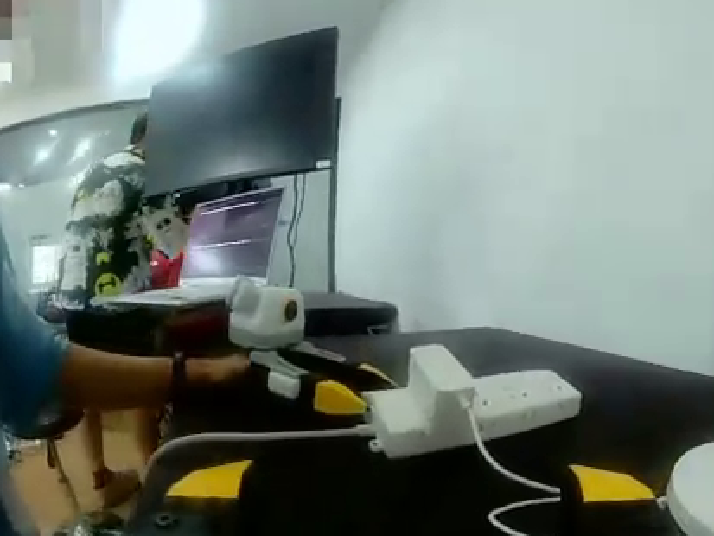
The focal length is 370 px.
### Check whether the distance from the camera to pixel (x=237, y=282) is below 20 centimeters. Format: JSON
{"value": false}

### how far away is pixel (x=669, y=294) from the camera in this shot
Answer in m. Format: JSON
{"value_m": 0.433}

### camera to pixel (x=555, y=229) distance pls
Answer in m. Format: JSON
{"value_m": 0.718}

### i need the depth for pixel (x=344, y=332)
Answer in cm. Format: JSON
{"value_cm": 152.3}

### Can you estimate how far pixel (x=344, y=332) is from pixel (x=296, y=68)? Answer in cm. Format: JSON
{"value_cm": 106.0}

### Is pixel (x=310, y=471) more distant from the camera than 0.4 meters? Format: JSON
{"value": false}

